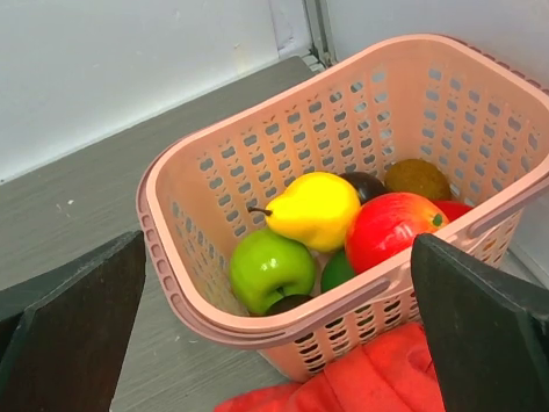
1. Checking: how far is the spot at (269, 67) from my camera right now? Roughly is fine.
Approx. 713 mm.
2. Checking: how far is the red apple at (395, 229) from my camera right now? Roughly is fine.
Approx. 333 mm.
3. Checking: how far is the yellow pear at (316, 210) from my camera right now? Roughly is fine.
Approx. 390 mm.
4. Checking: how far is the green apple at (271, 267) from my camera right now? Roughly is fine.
Approx. 398 mm.
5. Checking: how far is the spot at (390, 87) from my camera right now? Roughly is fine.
Approx. 421 mm.
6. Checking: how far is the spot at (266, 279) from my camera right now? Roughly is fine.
Approx. 396 mm.
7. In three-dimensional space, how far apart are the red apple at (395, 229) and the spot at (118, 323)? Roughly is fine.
Approx. 244 mm.
